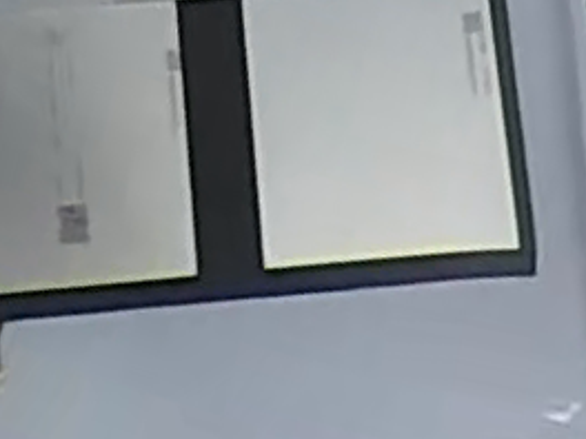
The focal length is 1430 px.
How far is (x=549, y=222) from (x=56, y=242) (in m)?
0.142

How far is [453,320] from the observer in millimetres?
416

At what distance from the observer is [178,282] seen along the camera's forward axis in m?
0.412

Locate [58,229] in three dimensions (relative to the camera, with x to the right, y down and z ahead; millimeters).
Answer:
(-68, 3, 413)

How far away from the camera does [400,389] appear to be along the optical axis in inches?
16.24

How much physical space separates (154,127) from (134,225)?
0.030 metres

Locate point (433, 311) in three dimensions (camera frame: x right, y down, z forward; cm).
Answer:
(4.0, 2.6, 41.7)

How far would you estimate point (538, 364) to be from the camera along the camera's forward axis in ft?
1.351

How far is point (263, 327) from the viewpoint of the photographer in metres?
0.413

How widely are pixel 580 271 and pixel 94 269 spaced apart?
5.47 inches

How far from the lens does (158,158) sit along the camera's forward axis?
41.8 cm

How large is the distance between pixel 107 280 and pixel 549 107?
0.138 meters

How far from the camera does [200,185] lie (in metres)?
0.417

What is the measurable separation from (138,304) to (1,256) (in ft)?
0.139

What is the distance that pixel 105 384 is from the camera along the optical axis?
1.319ft

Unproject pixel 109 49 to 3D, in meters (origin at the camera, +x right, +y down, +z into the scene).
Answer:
(-0.055, -0.051, 0.423)

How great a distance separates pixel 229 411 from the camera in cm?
40.7

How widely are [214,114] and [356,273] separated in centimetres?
6.2
